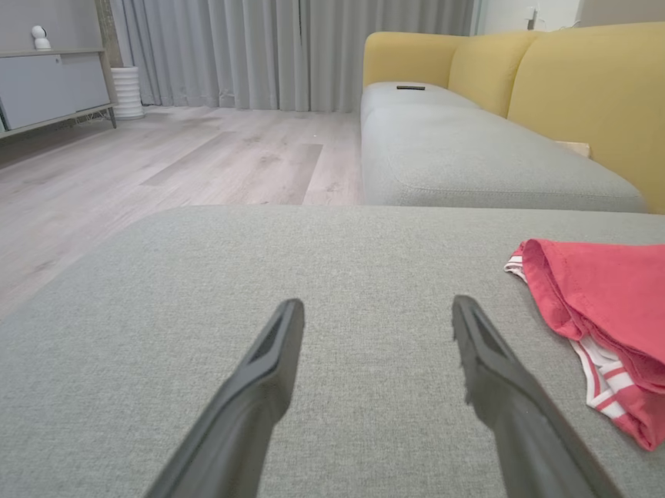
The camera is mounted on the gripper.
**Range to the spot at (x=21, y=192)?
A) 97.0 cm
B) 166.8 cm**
B)

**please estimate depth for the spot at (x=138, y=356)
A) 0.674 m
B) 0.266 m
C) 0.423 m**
B)

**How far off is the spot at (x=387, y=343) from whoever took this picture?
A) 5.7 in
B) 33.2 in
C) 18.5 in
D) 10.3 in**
D)

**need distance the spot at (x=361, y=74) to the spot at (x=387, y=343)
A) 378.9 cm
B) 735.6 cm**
A)

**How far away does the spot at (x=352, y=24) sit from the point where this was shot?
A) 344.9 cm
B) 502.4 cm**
A)

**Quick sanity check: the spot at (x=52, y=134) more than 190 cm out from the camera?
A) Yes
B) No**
A)

